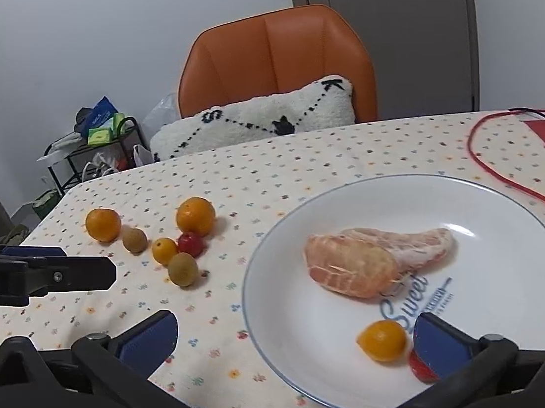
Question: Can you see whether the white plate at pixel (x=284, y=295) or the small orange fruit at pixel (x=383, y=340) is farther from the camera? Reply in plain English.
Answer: The white plate.

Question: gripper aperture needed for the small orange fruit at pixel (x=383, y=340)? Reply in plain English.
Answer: Maybe 1.0 inches.

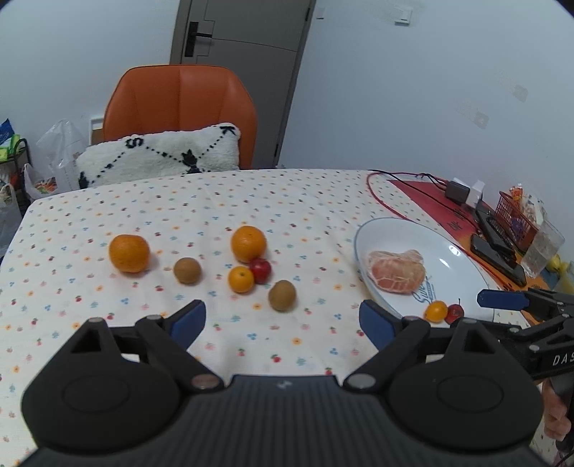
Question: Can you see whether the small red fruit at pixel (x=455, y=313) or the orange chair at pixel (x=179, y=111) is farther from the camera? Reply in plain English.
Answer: The orange chair.

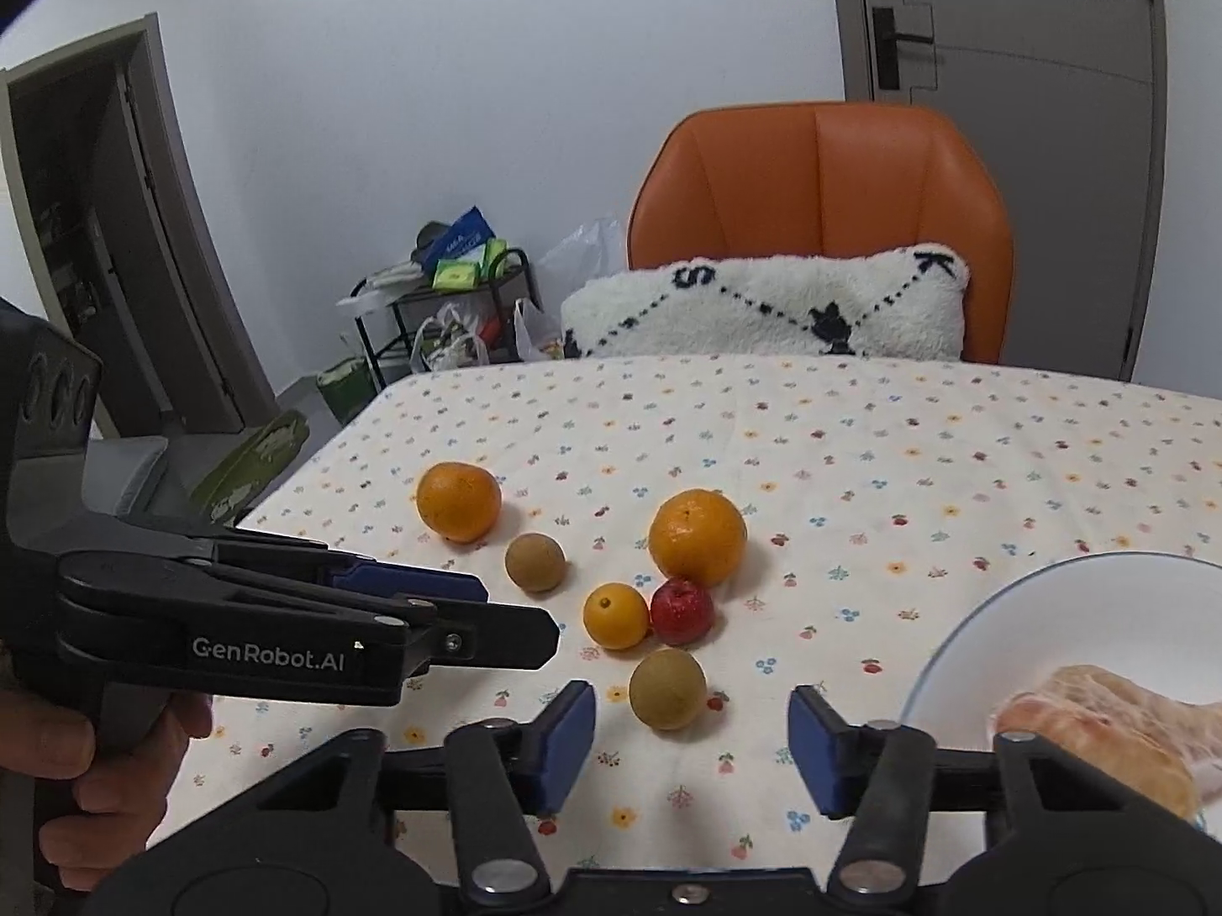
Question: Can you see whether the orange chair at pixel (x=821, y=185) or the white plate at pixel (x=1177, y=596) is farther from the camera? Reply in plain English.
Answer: The orange chair.

